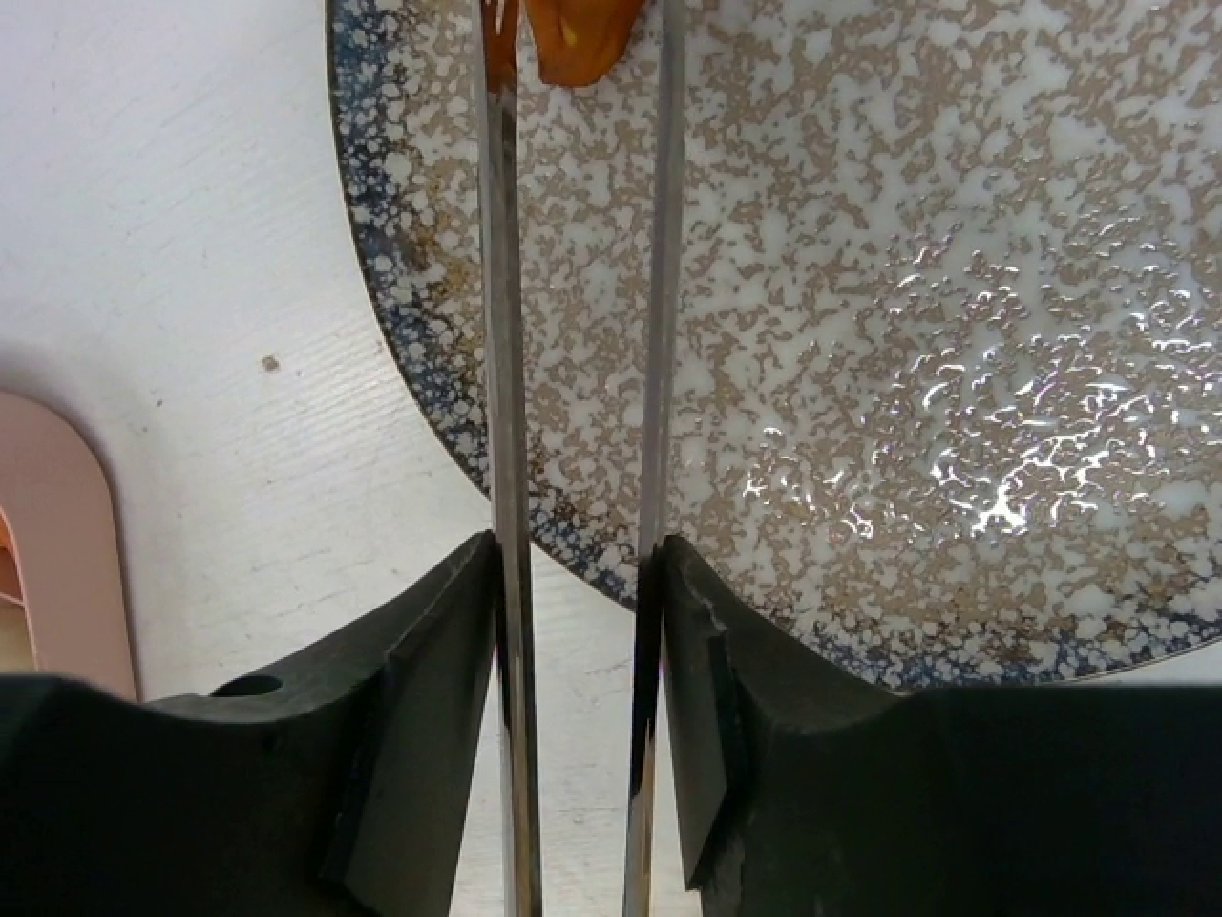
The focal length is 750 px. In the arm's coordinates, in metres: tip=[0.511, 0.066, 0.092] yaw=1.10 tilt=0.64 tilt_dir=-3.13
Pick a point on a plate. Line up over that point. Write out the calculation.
Plate: at (948, 411)
Spot straight below the gripper: (660, 463)
Gap right in the picture ≈ 0.070 m
Gap up in the picture ≈ 0.020 m
Picture right, in the arm's axes = (cos(yaw), sin(yaw)) = (cos(1.10), sin(1.10)) = (0.454, 0.891)
Picture up, in the arm's axes = (-sin(yaw), cos(yaw)) = (-0.891, 0.454)
Move = gap right × picture right + gap up × picture up = 0.070 × (0.454, 0.891) + 0.020 × (-0.891, 0.454) = (0.014, 0.071) m
Target = tip + move = (0.511, 0.066) + (0.014, 0.071) = (0.525, 0.137) m
Length of the move = √(0.014² + 0.071²) = 0.072 m
Already lined up (within 0.02 m)? 0.072 ≥ 0.02, so no
